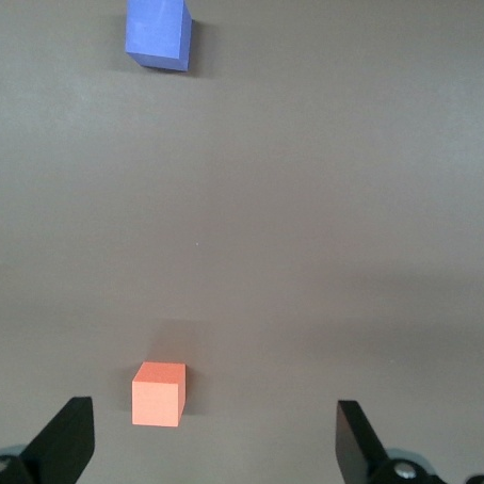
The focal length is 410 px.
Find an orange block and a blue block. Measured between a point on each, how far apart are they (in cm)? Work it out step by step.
Orange block: at (159, 384), depth ≈ 53.1 cm
Blue block: at (159, 23), depth ≈ 43.7 cm
Gap across the image ≈ 41.3 cm
Depth gap = 53.1 − 43.7 = 9.4 cm
Distance = √(gap across the image² + depth gap²) = √(41.3² + 9.4²) = 42.4 cm
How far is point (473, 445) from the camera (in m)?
0.610
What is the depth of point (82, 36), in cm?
49.8
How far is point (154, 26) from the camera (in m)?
0.438
